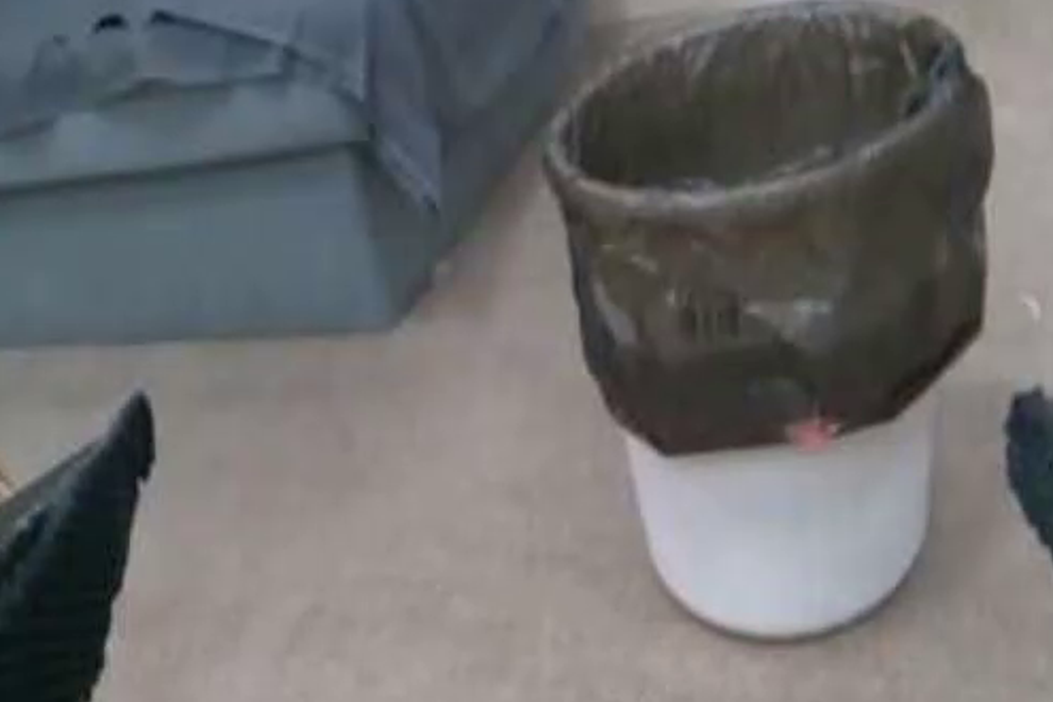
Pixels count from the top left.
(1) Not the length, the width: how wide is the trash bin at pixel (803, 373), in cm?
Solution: 23.0cm.
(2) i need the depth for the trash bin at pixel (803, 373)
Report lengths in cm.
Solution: 56.8cm.
